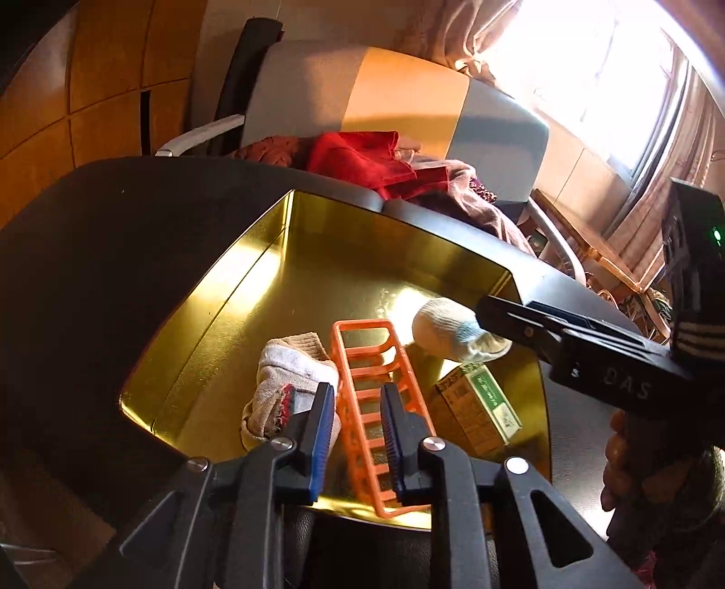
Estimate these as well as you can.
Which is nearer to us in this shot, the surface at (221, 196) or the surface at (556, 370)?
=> surface at (556, 370)
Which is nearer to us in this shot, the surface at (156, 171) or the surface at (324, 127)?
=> surface at (156, 171)
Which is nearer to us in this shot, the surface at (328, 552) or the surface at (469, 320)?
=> surface at (328, 552)
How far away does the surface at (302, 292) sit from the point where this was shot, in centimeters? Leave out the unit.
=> 25.5
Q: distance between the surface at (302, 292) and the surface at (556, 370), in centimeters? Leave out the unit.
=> 21.8
